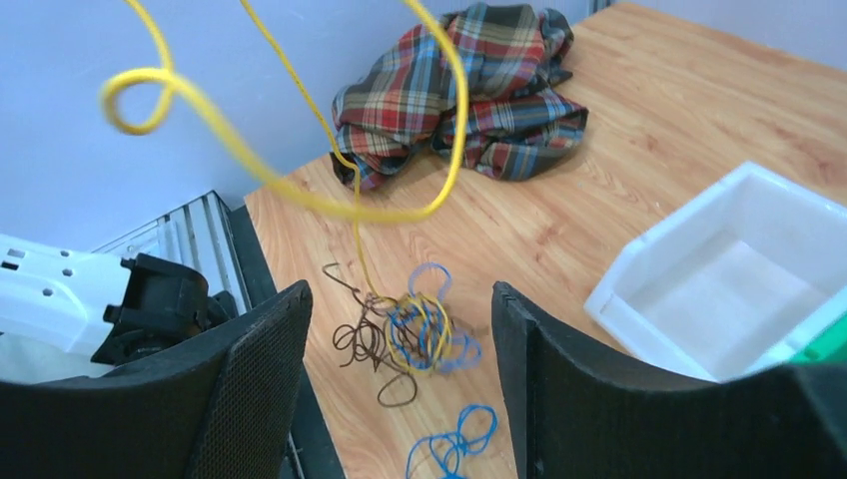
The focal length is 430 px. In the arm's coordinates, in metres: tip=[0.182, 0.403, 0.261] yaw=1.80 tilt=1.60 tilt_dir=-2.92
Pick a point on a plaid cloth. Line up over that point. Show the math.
Plaid cloth: pixel (396, 109)
Where the gripper would land: (480, 471)
Offset right in the picture: about -0.052 m
Offset up in the picture: about 0.354 m
Picture right, in the arm's axes = (cos(yaw), sin(yaw)) = (cos(1.80), sin(1.80)) = (-0.227, 0.974)
Picture up, in the arm's axes = (-sin(yaw), cos(yaw)) = (-0.974, -0.227)
Move = offset right * picture right + offset up * picture up = -0.052 * (-0.227, 0.974) + 0.354 * (-0.974, -0.227) = (-0.333, -0.131) m
Target = tip + move = (0.182, 0.403) + (-0.333, -0.131) = (-0.151, 0.272) m
Length of the move = sqrt((-0.333)^2 + (-0.131)^2) = 0.358 m
Lined up to begin with (within 0.02 m)? 0.358 >= 0.02, so no
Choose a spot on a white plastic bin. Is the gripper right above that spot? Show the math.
White plastic bin: pixel (718, 293)
Where the gripper would land: (480, 471)
Offset right in the picture: about 0.222 m
Offset up in the picture: about 0.127 m
Picture right, in the arm's axes = (cos(yaw), sin(yaw)) = (cos(1.80), sin(1.80)) = (-0.227, 0.974)
Picture up, in the arm's axes = (-sin(yaw), cos(yaw)) = (-0.974, -0.227)
Move = offset right * picture right + offset up * picture up = 0.222 * (-0.227, 0.974) + 0.127 * (-0.974, -0.227) = (-0.174, 0.187) m
Target = tip + move = (0.182, 0.403) + (-0.174, 0.187) = (0.008, 0.590) m
Length of the move = sqrt((-0.174)^2 + 0.187^2) = 0.255 m
Lined up (within 0.02 m)? 0.255 >= 0.02, so no
